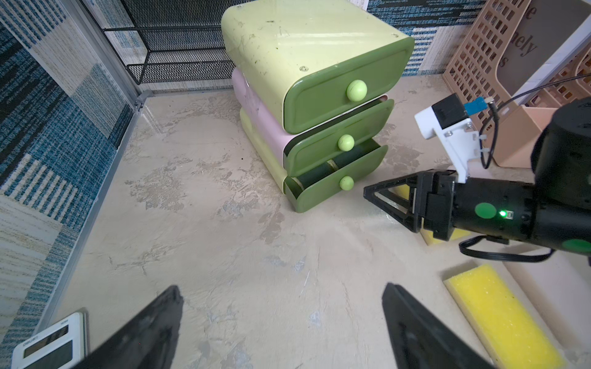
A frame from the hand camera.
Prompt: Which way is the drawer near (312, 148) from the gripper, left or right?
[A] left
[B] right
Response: [B]

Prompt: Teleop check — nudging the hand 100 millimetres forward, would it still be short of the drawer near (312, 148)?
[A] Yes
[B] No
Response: [A]

